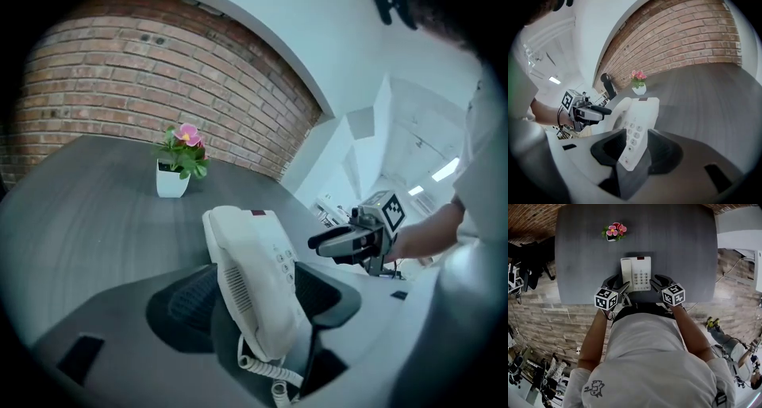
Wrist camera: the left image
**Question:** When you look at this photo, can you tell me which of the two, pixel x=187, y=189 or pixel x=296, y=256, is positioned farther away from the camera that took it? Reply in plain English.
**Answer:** Probably pixel x=187, y=189.

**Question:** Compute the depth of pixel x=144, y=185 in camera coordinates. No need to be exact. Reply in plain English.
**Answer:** It's roughly 23cm from the lens.

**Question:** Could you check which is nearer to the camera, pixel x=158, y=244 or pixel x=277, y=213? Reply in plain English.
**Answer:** Pixel x=158, y=244 is closest.

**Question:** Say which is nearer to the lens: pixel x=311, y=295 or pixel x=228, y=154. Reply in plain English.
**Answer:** Pixel x=311, y=295, it seems.

